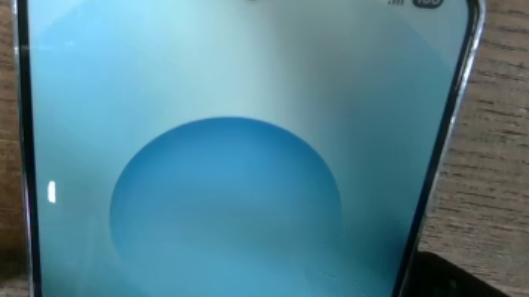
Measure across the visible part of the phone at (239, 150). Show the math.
Physical size ≈ 7.2 cm
Endpoints: (23, 150), (443, 150)
Apparent size = 443 - 23 = 420 px
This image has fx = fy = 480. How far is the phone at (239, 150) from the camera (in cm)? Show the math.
Depth = focal length × physical size / apparent size = 480 × 7.2 / 420 = 8.2 cm
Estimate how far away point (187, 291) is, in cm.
9.0
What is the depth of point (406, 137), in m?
0.08
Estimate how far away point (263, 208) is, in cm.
8.4
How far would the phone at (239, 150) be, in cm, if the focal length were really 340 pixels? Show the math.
Depth = focal length × physical size / apparent size = 340 × 7.2 / 420 = 5.8 cm
